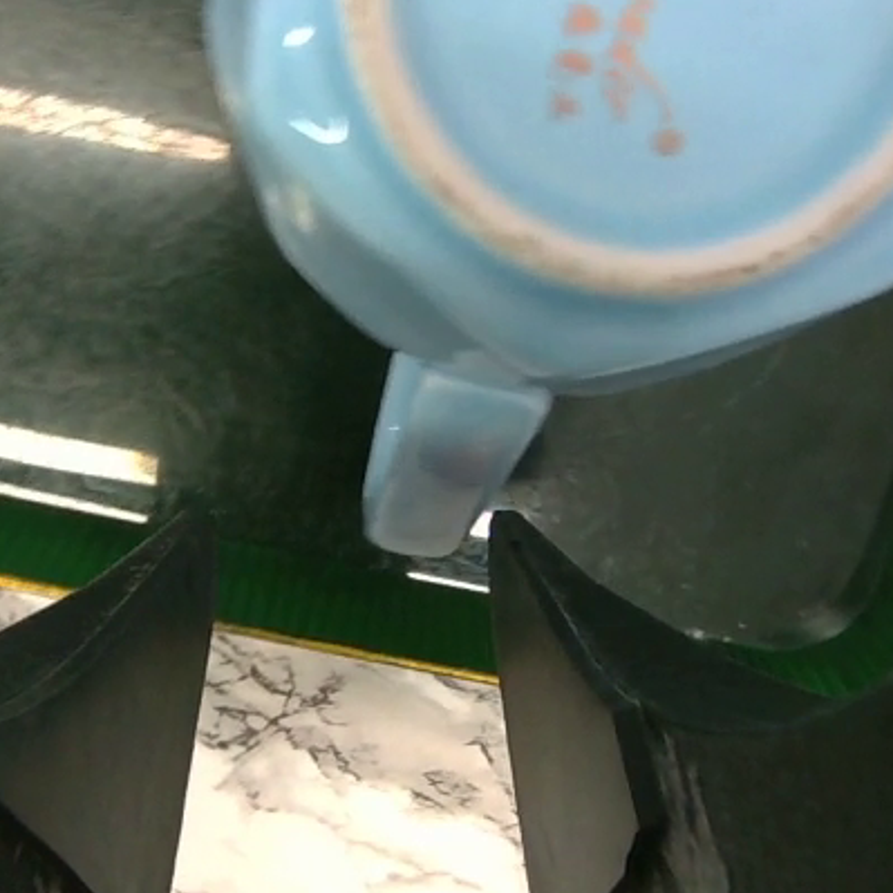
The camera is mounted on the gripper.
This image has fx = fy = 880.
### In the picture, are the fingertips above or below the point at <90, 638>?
above

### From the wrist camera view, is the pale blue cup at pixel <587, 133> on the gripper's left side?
no

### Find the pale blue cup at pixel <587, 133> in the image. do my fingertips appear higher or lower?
lower

